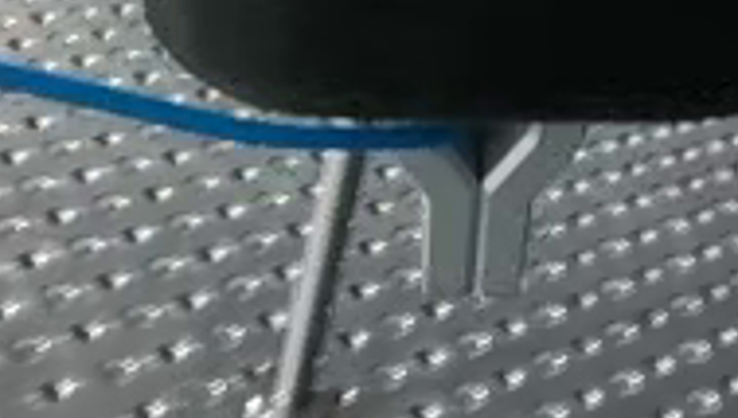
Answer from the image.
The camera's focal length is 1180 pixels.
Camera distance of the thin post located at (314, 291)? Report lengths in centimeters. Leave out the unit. 24
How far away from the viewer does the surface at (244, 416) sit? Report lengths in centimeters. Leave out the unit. 26
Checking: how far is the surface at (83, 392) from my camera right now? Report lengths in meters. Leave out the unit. 0.26
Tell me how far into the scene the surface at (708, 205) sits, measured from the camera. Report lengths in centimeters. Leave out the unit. 39
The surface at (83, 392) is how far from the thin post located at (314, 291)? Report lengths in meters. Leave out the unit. 0.06
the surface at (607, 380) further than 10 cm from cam Yes.
